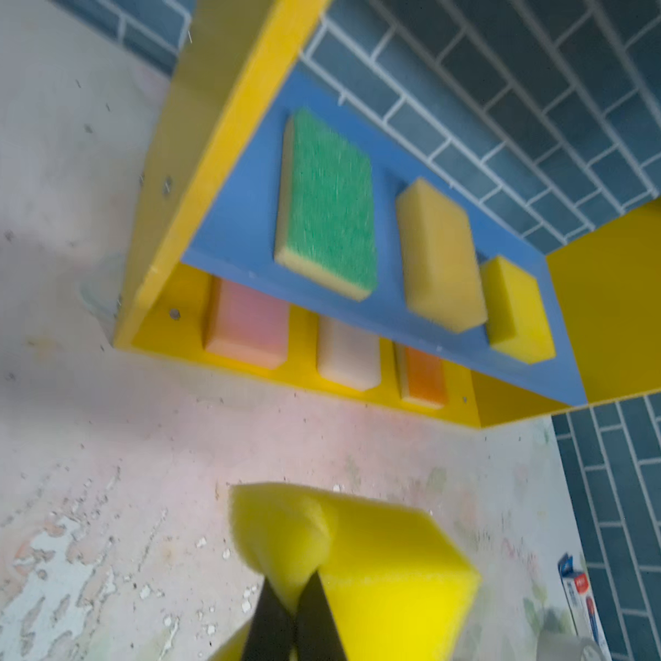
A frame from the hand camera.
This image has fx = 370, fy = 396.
depth from camera for the whitish sponge near (348, 351)
(in centimetres)
39.3
I need to know which is nearer the camera, the small yellow sponge near (516, 309) or the dull yellow sponge near (439, 252).
dull yellow sponge
Which has more distance from the camera: the pink sponge near (246, 320) or the green sponge near (326, 199)?
pink sponge
Estimate the actual length of the dull yellow sponge near (439, 252). (in centimetres)
12.1
Estimate depth: the orange sponge near (422, 375). (in centimetres)
46.7
